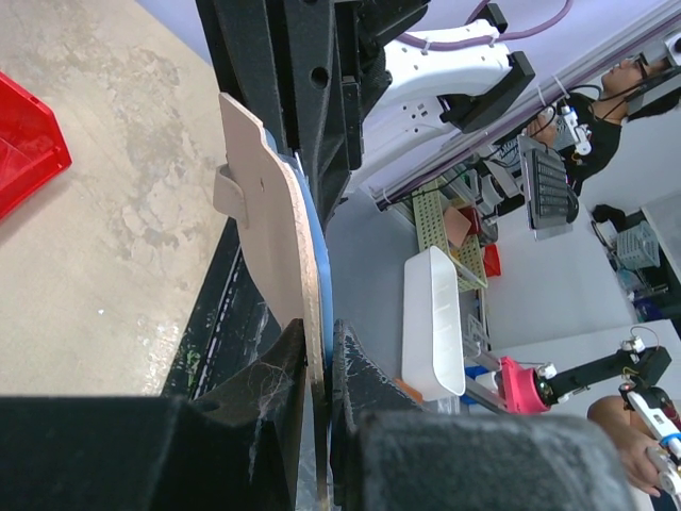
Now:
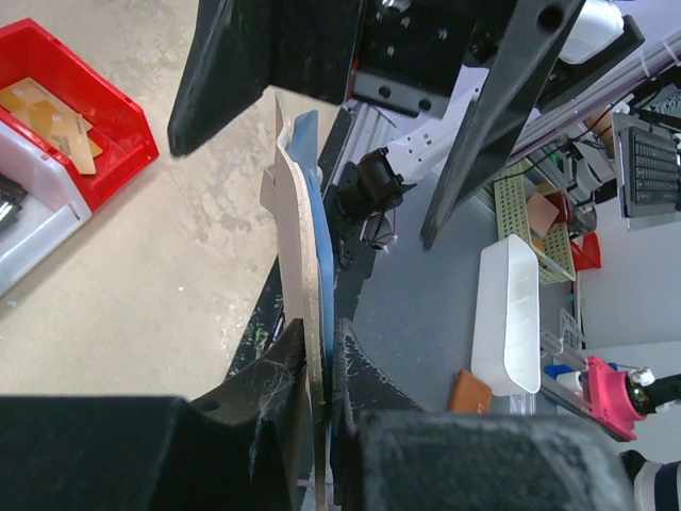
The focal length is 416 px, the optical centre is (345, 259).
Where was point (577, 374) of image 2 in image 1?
[492, 374]
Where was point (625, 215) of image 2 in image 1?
[532, 227]
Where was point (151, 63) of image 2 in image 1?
[57, 61]
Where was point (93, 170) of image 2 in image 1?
out of view
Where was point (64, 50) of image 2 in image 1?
out of view
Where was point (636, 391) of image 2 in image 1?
[542, 384]
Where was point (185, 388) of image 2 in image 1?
hidden
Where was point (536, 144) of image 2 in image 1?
[452, 161]
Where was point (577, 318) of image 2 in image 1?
[482, 322]
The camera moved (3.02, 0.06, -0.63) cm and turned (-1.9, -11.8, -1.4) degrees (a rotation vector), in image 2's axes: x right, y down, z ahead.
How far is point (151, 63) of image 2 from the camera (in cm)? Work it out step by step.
In image 1: (57, 61)
Lens distortion: small
With the camera's turn undone = (57, 61) rotated by (1.9, 11.8, 1.4) degrees = (170, 61)
Disparity in x = 170 - 151 = 19 px
Pixels from centre = 170 - 345 = -175 px
Depth = (focal length × move right - pixels from centre × move ahead) / disparity = (416 × 3.02 - (-175) × (-0.63)) / 19 = (1256.32 - 110.25) / 19 = 1146.07 / 19 = 60.3 cm
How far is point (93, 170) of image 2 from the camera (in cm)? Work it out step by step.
In image 1: out of view, so can't triangulate
Estimated depth ≈ 49.2 cm
